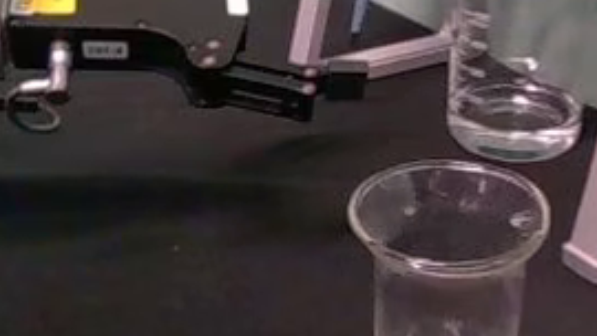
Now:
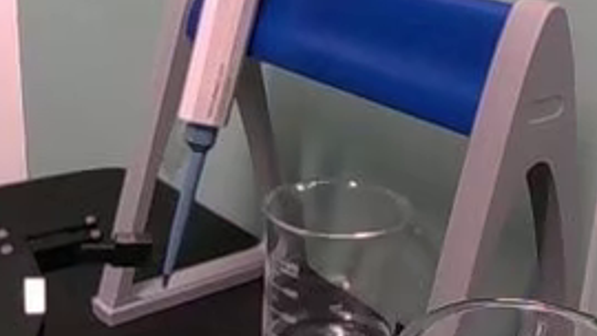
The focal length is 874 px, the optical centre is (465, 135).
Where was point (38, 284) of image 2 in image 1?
out of view
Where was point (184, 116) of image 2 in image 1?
out of view
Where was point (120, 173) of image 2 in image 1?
out of view
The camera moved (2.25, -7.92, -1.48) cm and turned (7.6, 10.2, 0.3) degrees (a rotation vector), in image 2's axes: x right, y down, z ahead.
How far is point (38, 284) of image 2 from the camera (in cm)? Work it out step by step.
In image 1: out of view, so can't triangulate
Estimated depth ≈ 38.6 cm
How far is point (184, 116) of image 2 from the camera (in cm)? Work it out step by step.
In image 1: out of view, so can't triangulate
Estimated depth ≈ 51.8 cm
